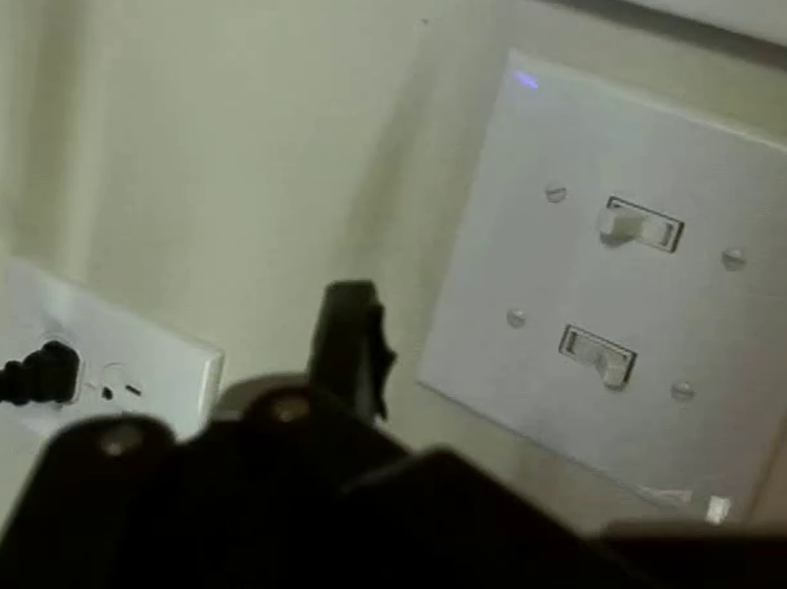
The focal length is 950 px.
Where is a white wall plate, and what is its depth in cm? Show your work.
Pixel: (648, 288)
Edge pixels: (580, 463), (698, 114)
Size in the image = sqrt((698 - 580)**2 + (463 - 114)**2) = 368 px
Physical size ~ 12.3 cm
Depth = focal length * physical size / size in the image = 950 * 12.3 / 368 = 31.8 cm
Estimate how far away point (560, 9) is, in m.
0.307
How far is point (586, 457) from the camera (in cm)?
32.2
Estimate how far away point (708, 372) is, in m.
0.300
